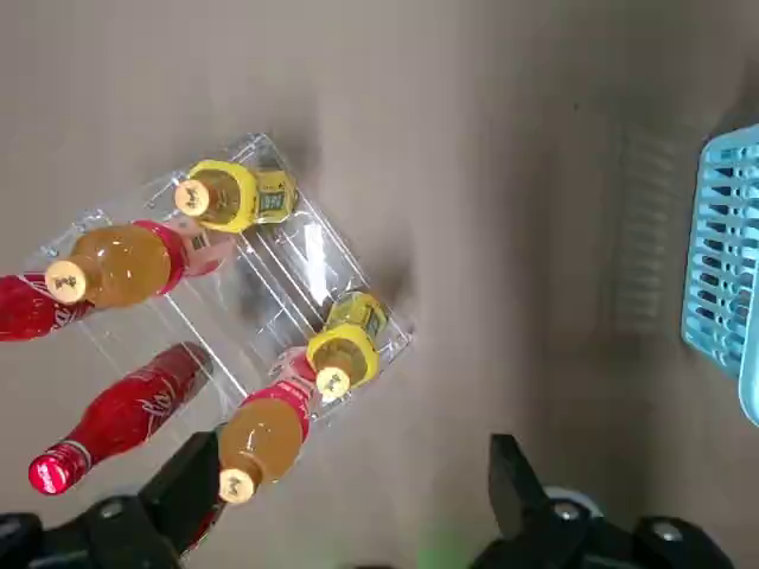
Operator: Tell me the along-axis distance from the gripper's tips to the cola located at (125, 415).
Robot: 17.2 cm
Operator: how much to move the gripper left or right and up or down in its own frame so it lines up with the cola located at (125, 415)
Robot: 18.4 cm left, then 6.4 cm down
